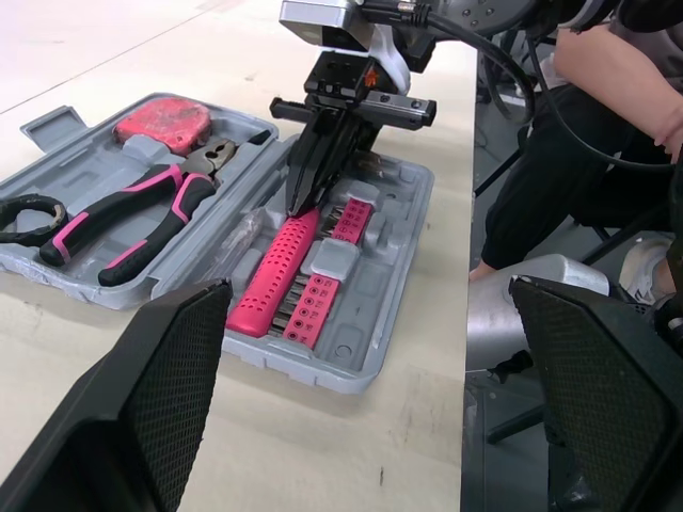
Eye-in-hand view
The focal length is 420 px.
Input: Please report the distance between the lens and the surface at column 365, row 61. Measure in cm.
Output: roughly 24.0 cm
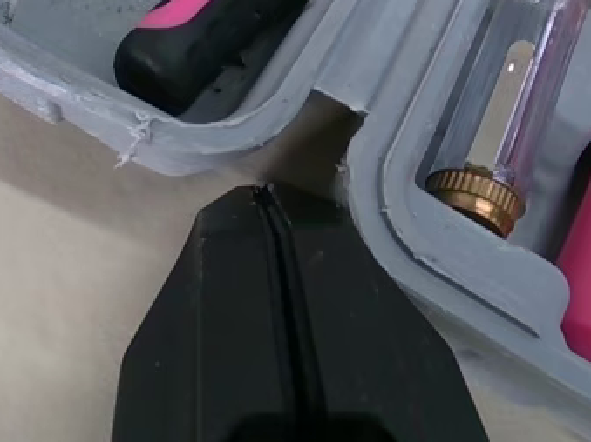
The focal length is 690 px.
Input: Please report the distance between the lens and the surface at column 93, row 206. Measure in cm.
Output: roughly 9.6 cm
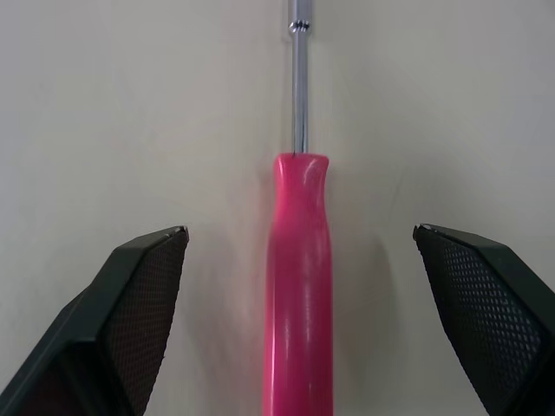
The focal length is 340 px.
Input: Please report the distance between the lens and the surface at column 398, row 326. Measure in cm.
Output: roughly 11.1 cm
